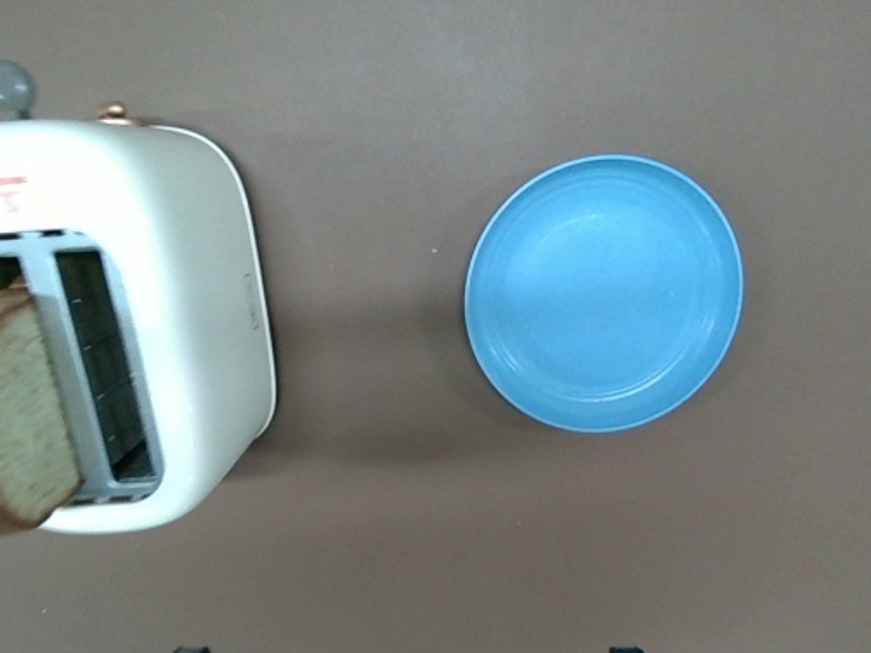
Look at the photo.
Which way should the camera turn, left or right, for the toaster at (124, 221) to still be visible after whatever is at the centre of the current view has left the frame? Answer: left
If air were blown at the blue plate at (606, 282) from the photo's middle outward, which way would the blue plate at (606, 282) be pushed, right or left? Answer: right
